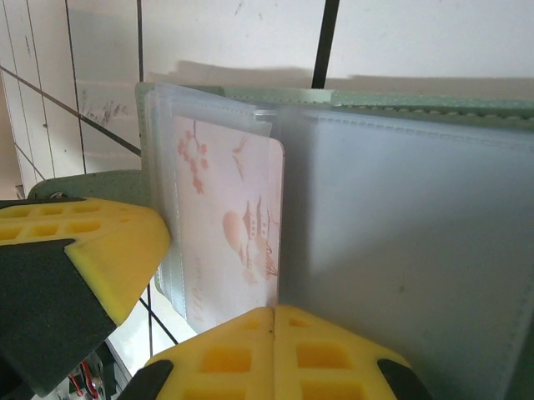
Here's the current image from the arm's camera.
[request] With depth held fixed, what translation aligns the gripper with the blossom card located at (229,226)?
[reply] 1.4 cm left, 2.1 cm up
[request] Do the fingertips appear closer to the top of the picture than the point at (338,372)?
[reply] yes
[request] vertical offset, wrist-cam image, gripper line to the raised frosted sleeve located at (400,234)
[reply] 3.6 cm up
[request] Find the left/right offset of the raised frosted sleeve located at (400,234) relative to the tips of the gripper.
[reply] 2.6 cm right
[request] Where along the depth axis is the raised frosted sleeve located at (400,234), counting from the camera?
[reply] 6.9 cm
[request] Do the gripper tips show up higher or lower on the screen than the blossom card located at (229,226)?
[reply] lower
